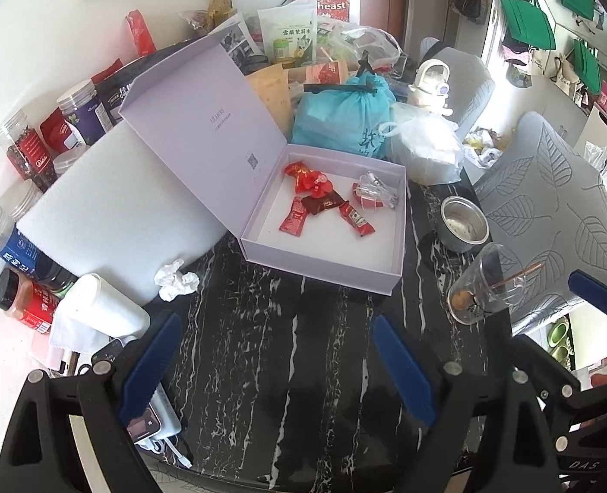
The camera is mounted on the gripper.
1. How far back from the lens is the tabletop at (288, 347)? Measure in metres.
0.33 metres.
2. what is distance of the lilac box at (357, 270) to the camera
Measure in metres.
0.34 metres.
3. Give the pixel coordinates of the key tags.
I don't see any key tags in this image.
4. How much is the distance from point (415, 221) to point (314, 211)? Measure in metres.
0.18 metres.
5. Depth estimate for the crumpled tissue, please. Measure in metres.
0.35 metres.
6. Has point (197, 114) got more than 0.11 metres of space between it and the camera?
Yes.
